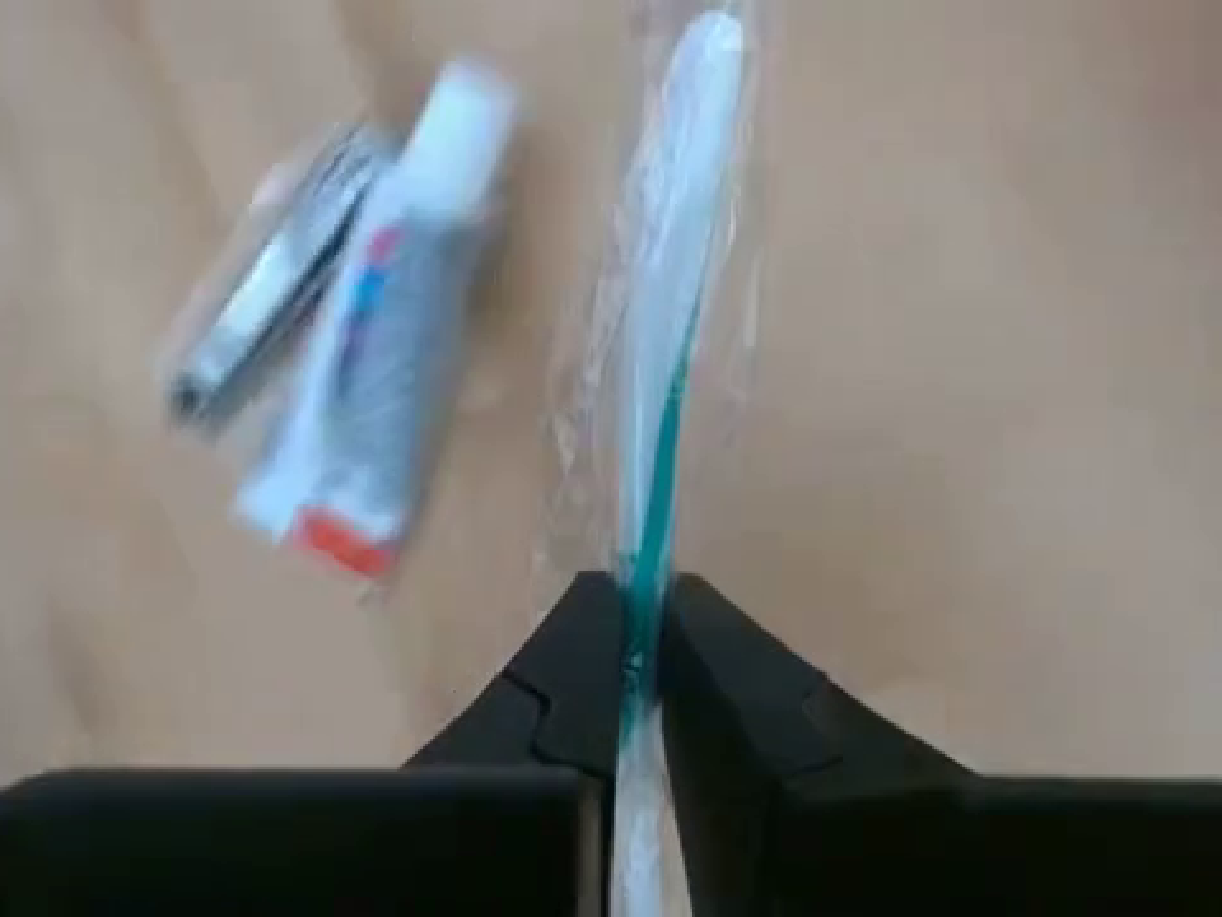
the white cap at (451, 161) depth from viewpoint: 15 cm
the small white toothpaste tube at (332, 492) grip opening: 3 cm
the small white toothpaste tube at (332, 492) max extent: 10 cm
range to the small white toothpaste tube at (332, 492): 17 cm
